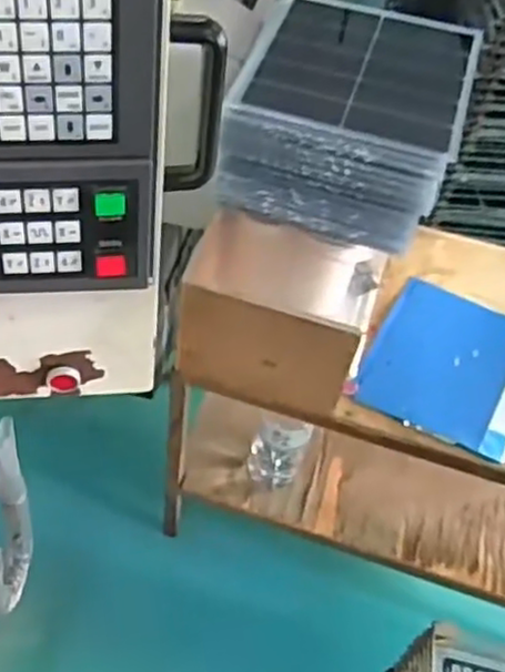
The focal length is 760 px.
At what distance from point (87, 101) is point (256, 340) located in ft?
2.116

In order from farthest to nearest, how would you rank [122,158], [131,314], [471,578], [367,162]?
[471,578] > [367,162] > [131,314] > [122,158]

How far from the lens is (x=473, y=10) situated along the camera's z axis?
179.1 centimetres

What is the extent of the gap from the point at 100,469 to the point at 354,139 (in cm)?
85.7

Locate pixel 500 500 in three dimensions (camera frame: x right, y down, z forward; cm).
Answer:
(46.3, 31.8, 150.2)

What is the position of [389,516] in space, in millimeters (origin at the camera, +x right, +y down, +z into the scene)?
(251, 343, 1457)

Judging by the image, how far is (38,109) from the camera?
0.465 metres

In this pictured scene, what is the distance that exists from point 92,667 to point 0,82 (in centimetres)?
125.2

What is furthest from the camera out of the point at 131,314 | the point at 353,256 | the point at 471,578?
the point at 471,578

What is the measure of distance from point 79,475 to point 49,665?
37.1cm

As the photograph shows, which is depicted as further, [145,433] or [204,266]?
[145,433]

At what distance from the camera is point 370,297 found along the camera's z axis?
4.368ft

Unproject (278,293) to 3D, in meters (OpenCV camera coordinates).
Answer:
(0.034, -0.064, 1.195)

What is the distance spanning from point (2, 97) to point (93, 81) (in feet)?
0.185

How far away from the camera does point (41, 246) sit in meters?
0.528

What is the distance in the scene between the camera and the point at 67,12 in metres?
0.435

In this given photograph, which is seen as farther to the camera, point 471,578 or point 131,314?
point 471,578

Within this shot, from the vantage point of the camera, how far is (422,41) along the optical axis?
1.214 m

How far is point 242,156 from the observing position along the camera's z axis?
40.85 inches

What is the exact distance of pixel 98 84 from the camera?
1.522ft

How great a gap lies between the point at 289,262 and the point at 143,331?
1.854ft

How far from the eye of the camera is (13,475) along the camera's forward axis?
1016mm

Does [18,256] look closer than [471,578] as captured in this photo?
Yes
